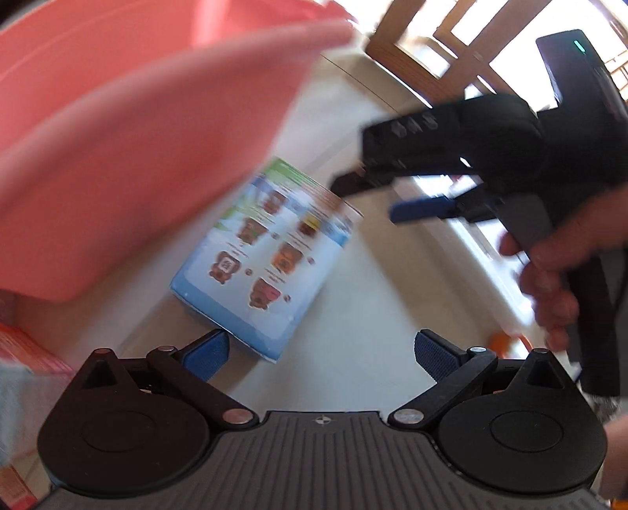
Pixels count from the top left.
Check whether the distance from the camera to the point at (213, 341) is below 0.3 metres. Write 1 for yes and 0 for no.
Answer:
1
Which of the point at (382, 228) and the point at (157, 244) is at the greater distance from the camera?
Answer:
point at (382, 228)
Report the point-to-point distance between the point at (99, 109) and the point at (382, 228). I need it in metres. Just the number.
Answer:
0.258
I want to know how far the point at (442, 223) is from the camera. I need it in metres. Just the number.
Answer:
0.286
Give the depth of the point at (100, 416) relative to the camera. I need it in metres. Just the number.
Answer:
0.048
What is the distance between the point at (100, 416) and the point at (213, 341), measured point to point? I need it in metres. Just the number.
Answer:
0.070
